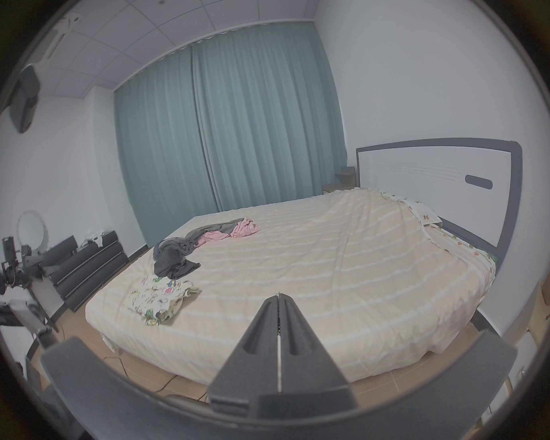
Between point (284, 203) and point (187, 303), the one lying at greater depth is point (284, 203).
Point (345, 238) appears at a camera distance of 64.7 centimetres.
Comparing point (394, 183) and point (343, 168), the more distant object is point (343, 168).
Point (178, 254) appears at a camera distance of 70.9 centimetres.
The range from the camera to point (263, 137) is 160.5 centimetres.
